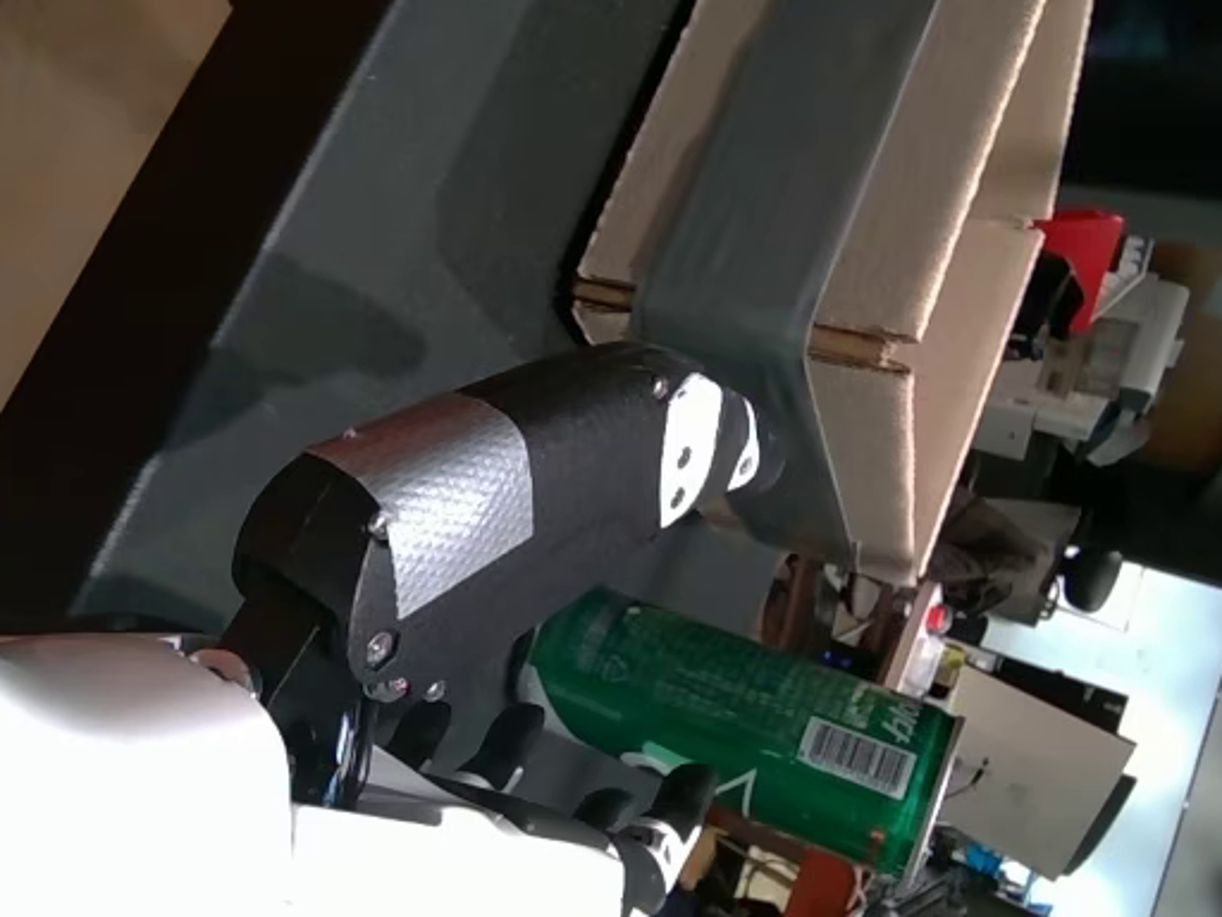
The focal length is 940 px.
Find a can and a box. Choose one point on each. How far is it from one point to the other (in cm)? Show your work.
Can: at (748, 719), depth ≈ 26.6 cm
Box: at (867, 206), depth ≈ 22.3 cm
Offset in the image plane ≈ 13.3 cm
Depth offset = 26.6 - 22.3 = 4.3 cm
Distance = √(offset in the image plane² + depth offset²) = √(13.3² + 4.3²) = 14.0 cm
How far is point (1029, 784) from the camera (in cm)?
184.8
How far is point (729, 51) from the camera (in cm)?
25.2
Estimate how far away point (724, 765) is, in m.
0.267
